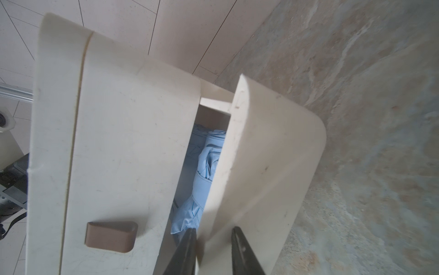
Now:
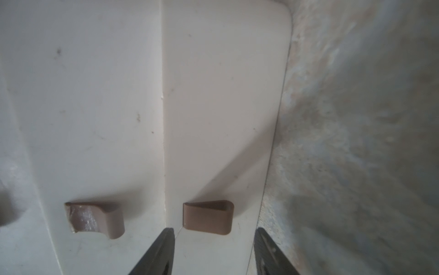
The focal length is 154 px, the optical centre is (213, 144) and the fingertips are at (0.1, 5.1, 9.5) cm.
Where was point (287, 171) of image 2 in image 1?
[308, 211]
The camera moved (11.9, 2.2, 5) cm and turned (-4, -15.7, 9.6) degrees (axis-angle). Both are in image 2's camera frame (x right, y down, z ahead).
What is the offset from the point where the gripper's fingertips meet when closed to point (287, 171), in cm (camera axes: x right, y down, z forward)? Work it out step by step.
Same point in image 1: (308, 211)
Lens distortion: small
Without the rotation = (308, 211) rotated by (4, 15.7, -9.6) degrees = (389, 190)
Disparity in x = 389 - 287 = 102 px
Pixels from centre = 389 - 213 = 176 px
Depth = (focal length × move right - pixels from centre × move ahead) / disparity = (154 × 11.9 - 176 × 5) / 102 = (1832.6 - 880) / 102 = 952.6 / 102 = 9.3 cm
Right of the camera = (x - centre x) × depth / focal length = (287 - 213) × 9.3 / 154 = 4.5 cm
Down from the camera = (y - centre y) × depth / focal length = (171 - 144) × 9.3 / 154 = 1.6 cm
Offset = (right, down, depth) - fingertips = (4.5, 1.6, 9.3) - (0.1, 5.1, 9.5) = (4.4, -3.5, -0.2) cm
Between the fingers? no
